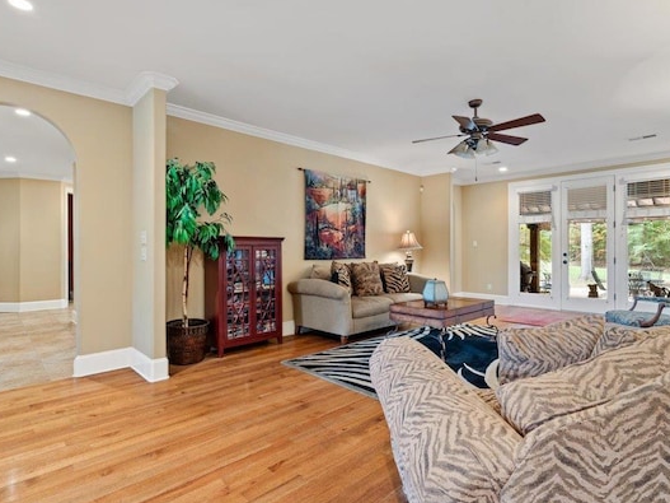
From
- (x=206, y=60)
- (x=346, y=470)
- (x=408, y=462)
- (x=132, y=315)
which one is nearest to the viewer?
(x=408, y=462)

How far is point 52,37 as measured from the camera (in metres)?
2.70

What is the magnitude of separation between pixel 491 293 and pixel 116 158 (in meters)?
7.19

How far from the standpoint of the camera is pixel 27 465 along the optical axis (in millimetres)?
2043

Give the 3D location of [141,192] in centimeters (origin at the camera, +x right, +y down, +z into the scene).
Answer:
(-178, -54, 351)

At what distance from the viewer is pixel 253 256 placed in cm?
425

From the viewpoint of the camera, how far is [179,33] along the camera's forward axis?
2.68 metres

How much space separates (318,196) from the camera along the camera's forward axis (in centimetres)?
544

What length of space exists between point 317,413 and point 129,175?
2.80 meters

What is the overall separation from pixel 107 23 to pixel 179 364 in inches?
114

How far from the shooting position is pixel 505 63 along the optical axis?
10.3 feet

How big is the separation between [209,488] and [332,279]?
3.37 meters

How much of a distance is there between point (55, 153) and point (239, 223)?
3534 millimetres

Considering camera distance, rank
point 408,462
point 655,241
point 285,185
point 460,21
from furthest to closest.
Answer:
point 655,241 > point 285,185 > point 460,21 > point 408,462

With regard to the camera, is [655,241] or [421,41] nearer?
[421,41]

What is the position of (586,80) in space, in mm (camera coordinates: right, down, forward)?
(2258, -1532, 3494)

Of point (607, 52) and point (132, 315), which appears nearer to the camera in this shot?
point (607, 52)

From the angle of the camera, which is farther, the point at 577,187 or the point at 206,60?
the point at 577,187

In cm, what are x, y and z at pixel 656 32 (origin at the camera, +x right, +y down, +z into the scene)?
(224, -153, 272)

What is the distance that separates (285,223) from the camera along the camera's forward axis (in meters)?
5.08

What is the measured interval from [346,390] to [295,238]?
2.53 meters

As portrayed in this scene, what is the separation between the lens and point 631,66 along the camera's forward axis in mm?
3232

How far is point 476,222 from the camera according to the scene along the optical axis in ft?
27.5
